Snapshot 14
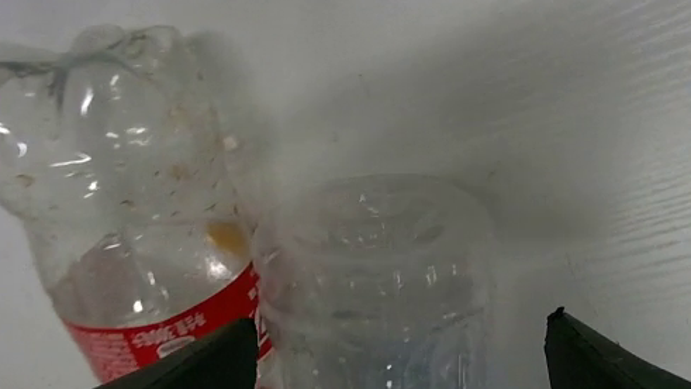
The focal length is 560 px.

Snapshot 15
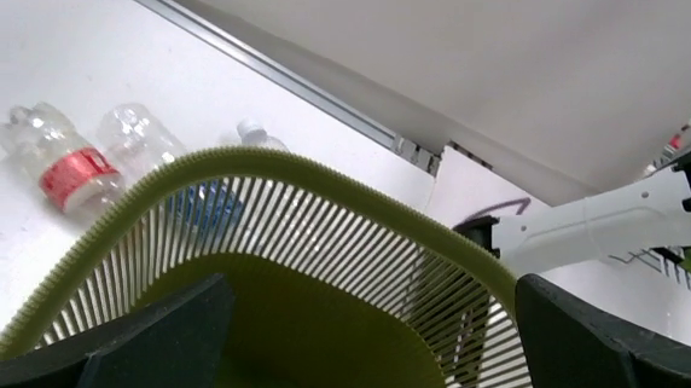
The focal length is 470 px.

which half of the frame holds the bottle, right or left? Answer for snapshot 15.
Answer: left
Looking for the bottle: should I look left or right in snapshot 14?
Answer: left
